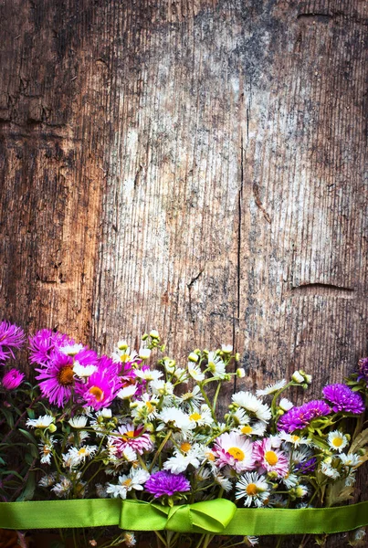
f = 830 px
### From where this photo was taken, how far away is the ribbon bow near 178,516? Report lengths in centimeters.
Its depth is about 52.3 centimeters.

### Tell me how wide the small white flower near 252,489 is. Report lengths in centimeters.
Somewhere near 2.3 centimeters.

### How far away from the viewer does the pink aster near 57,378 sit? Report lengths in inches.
Roughly 21.6 inches from the viewpoint.

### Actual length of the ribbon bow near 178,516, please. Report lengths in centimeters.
Around 7.2 centimeters, longest side.

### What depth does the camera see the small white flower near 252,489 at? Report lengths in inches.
The small white flower near 252,489 sits about 20.9 inches away.

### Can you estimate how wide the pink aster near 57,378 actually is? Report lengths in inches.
About 1.4 inches across.

